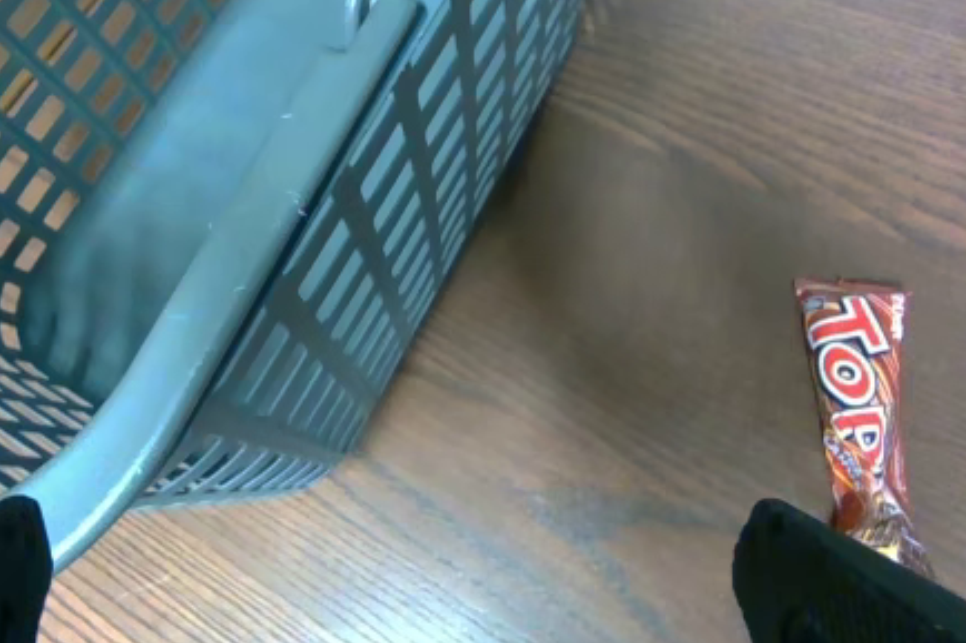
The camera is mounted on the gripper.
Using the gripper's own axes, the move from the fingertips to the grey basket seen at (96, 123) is 17.8 cm left, 3.4 cm down and 37.0 cm forward.
